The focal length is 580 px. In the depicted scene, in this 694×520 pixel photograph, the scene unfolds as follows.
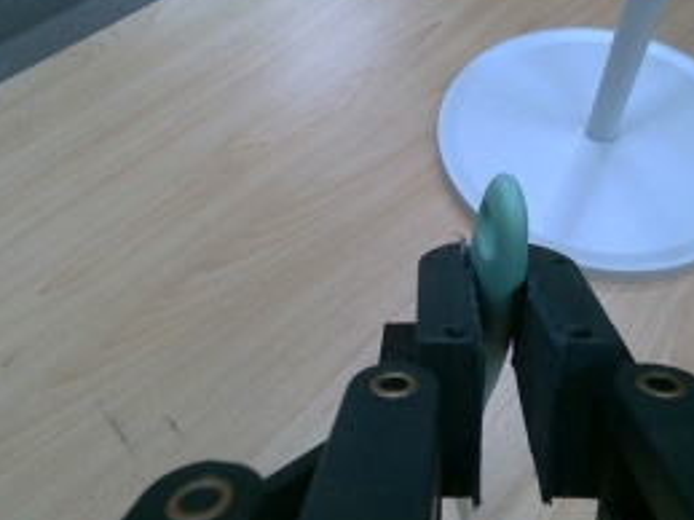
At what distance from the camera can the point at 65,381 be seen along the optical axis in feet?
0.999

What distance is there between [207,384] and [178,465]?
39 millimetres

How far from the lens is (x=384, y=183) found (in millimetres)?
353

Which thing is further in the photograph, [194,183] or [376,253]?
[194,183]

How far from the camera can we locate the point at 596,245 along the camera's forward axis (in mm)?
302

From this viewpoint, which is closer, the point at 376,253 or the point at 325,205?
the point at 376,253

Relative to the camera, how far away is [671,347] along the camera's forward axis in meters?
0.273

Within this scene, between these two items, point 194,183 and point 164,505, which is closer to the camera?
point 164,505

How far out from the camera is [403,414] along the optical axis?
0.216ft

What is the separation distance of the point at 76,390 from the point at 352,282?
144 mm

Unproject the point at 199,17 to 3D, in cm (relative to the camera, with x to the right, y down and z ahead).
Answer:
(-11.1, -18.7, 46.4)

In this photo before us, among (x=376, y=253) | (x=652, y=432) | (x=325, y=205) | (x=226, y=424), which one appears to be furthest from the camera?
(x=325, y=205)

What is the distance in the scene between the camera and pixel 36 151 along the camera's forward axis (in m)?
0.397

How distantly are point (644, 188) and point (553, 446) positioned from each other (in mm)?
293

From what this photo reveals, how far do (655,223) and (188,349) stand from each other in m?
0.261

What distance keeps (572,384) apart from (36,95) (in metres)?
0.447

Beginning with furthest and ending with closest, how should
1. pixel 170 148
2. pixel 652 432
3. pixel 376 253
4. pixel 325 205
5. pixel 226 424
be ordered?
pixel 170 148 → pixel 325 205 → pixel 376 253 → pixel 226 424 → pixel 652 432

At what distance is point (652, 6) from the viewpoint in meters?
0.274

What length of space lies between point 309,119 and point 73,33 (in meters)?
1.308

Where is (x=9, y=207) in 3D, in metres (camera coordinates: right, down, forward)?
(-0.197, -0.031, 0.373)

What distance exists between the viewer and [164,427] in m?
0.285

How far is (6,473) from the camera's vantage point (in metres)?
0.283

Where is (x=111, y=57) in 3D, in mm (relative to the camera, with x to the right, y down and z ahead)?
(-168, -147, 445)
